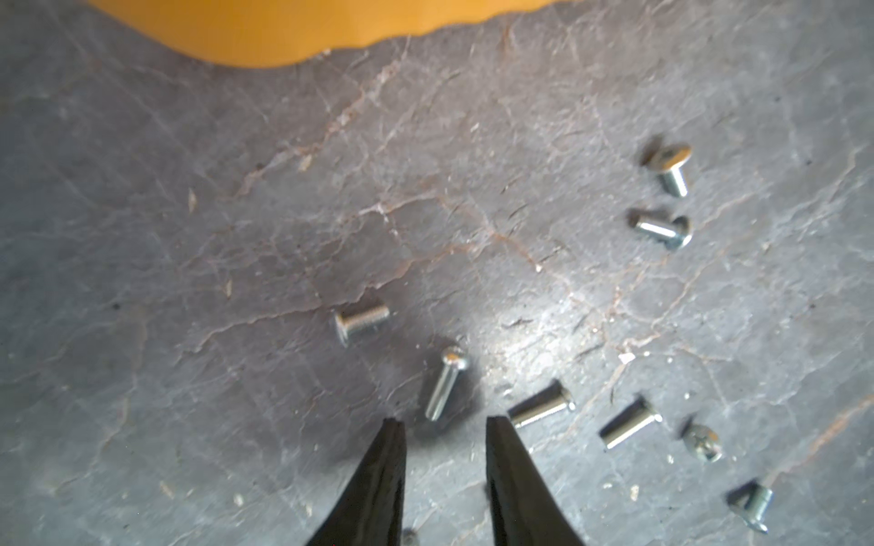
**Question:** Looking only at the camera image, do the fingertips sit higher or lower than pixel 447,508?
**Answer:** Higher.

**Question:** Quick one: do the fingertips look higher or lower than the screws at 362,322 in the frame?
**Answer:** Lower.

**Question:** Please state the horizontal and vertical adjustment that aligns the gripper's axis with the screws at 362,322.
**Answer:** Left by 24 millimetres, up by 31 millimetres.

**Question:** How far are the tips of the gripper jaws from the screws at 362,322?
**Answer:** About 42 millimetres.

